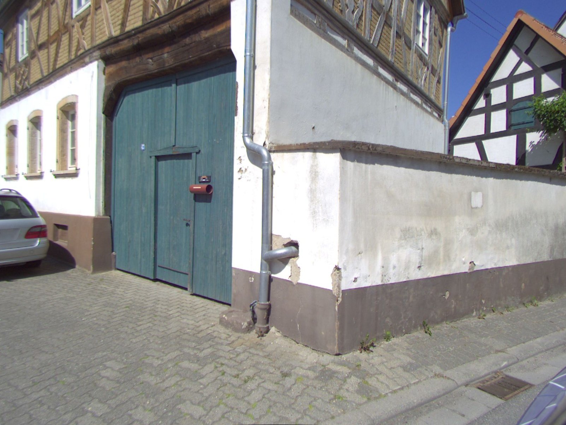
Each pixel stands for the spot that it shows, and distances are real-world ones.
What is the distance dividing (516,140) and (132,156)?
950 cm

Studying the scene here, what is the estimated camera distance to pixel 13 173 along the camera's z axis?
404 inches

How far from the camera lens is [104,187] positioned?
661 centimetres

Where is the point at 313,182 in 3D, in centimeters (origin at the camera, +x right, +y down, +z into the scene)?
(30, -29, 348)

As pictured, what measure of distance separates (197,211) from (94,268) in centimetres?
270

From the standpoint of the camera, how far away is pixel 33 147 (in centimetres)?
901

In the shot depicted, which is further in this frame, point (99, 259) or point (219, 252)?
point (99, 259)

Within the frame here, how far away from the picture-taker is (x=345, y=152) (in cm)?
333

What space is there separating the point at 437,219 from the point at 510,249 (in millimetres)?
1611

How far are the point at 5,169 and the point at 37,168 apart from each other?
2455 mm

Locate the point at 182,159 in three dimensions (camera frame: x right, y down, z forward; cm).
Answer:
(-158, -80, 547)

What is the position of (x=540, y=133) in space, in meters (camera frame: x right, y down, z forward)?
(6.49, -1.92, 8.91)

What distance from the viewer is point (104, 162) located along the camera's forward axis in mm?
6607

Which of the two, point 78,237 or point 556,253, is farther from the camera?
point 78,237

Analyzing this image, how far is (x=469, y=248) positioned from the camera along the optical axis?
439cm

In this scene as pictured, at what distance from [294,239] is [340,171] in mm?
912

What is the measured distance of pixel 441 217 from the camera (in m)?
4.09

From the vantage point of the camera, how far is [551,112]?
26.3 ft

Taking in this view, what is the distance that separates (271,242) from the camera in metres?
3.83

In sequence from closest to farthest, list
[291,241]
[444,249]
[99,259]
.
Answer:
[291,241] < [444,249] < [99,259]

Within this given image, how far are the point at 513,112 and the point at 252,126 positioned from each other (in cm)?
857

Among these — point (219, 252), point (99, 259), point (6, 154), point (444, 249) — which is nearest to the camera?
point (444, 249)

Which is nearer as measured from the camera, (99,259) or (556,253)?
(556,253)
